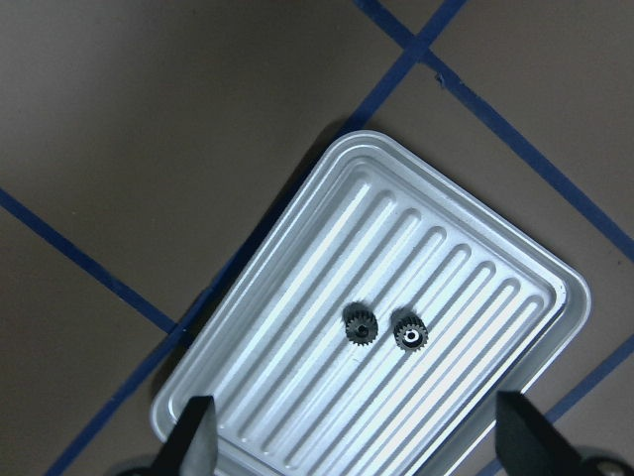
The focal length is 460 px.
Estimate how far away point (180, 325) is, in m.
0.32
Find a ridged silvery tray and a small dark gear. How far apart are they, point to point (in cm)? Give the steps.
Ridged silvery tray: pixel (377, 232), depth ≈ 29.7 cm
Small dark gear: pixel (410, 331), depth ≈ 30.2 cm
Gap in the image plane ≈ 6.9 cm
Depth gap = 30.2 − 29.7 = 0.5 cm
Total distance = √(gap in the image plane² + depth gap²) = √(6.9² + 0.5²) = 6.9 cm
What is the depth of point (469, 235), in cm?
29.6
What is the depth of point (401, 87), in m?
0.28
